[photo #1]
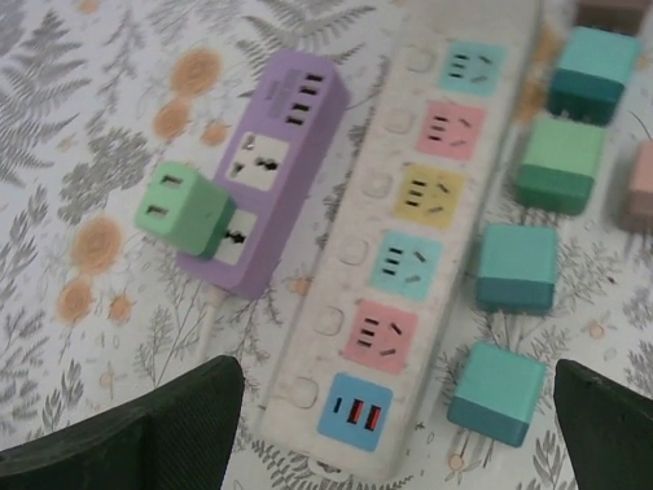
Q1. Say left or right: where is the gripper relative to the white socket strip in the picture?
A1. left

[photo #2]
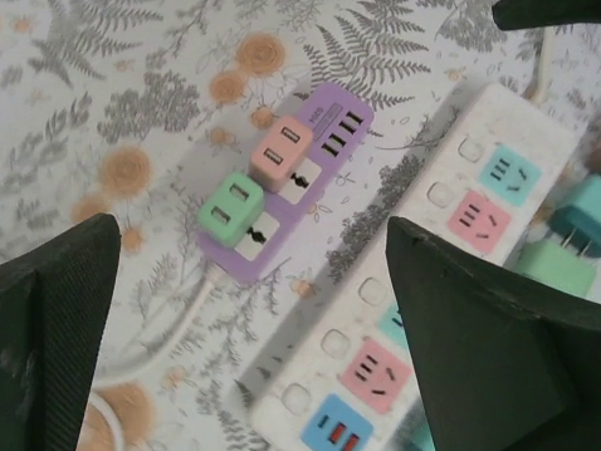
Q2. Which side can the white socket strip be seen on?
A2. right

